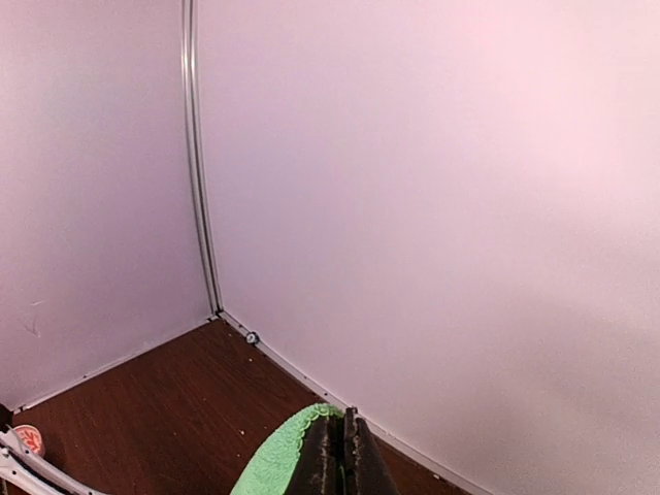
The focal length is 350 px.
[INFO] the spot at (392,86) depth estimate (cm): 41.9
[INFO] the spot at (508,147) depth value (cm): 34.4
[INFO] est. distance the spot at (301,402) to the spot at (508,147) (cm): 62.6
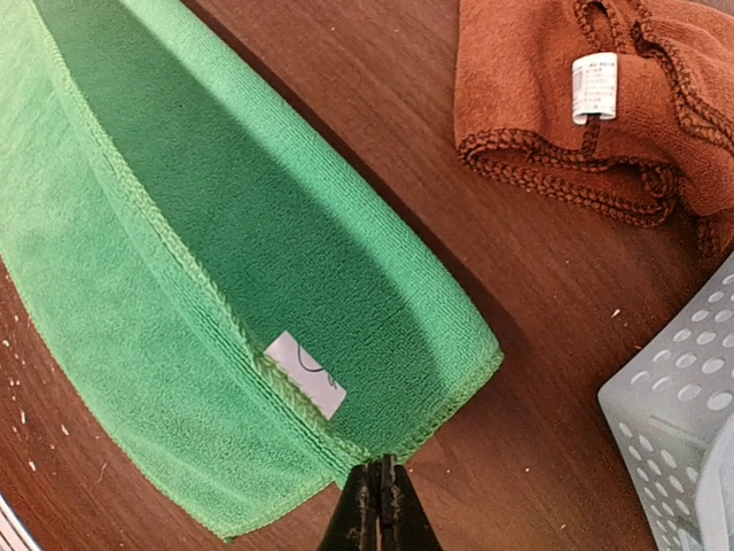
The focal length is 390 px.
[INFO] the spot at (145,463) depth estimate (cm): 15.7
[INFO] the spot at (157,491) depth value (cm): 15.8
[INFO] est. distance the spot at (145,463) to the spot at (265,494) (cm): 6.6
